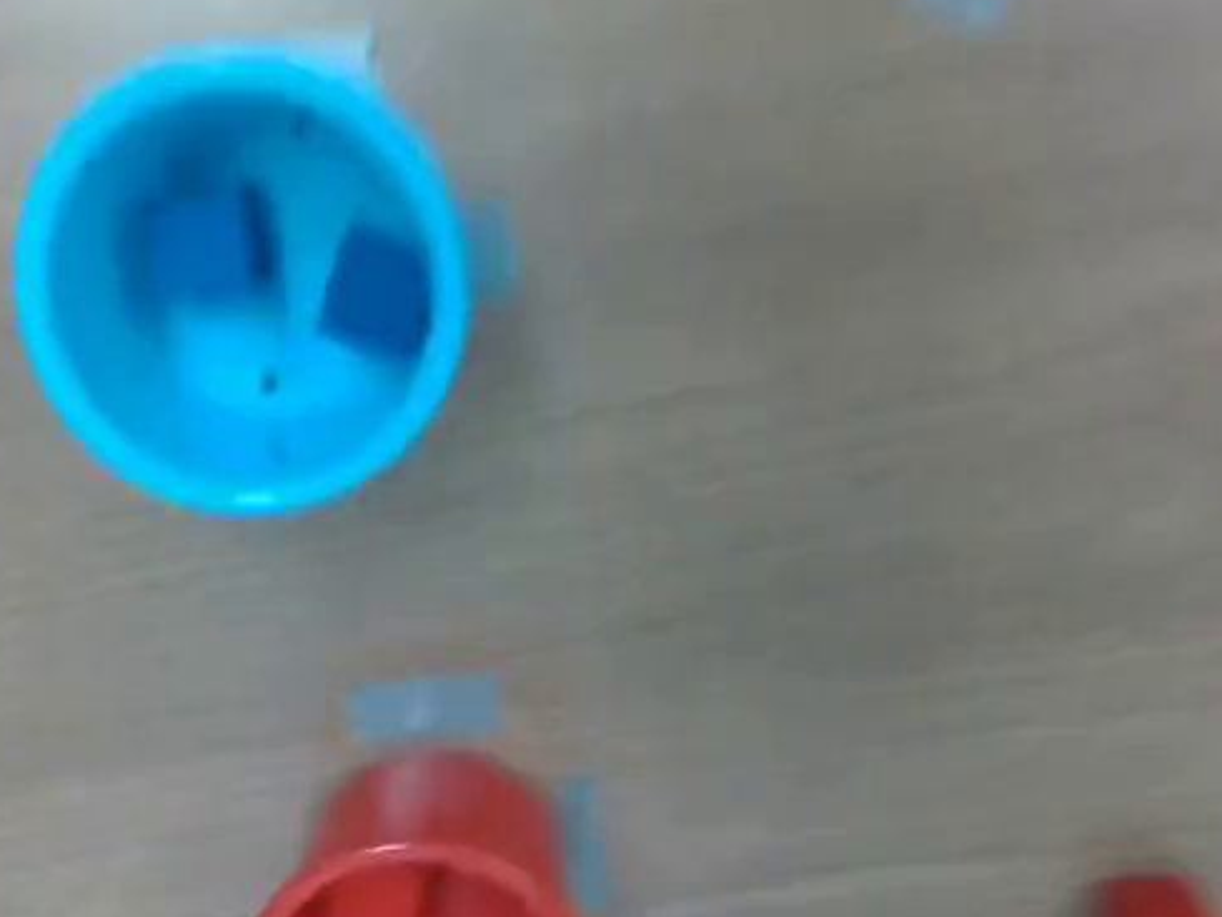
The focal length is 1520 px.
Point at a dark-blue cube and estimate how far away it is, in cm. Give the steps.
Position in the image: (376, 301)
Edge pixels: (365, 350), (398, 239)
Apparent span = sqrt((398 - 365)**2 + (350 - 239)**2) = 116 px
Physical span ~ 3.0 cm
Distance from the camera = focal length * physical span / apparent span = 1520 * 3.0 / 116 = 39.3 cm
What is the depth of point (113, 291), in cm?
37.8
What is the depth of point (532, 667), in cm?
44.5
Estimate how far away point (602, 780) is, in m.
0.46
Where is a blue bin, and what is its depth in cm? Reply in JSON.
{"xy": [226, 402], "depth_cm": 41.4}
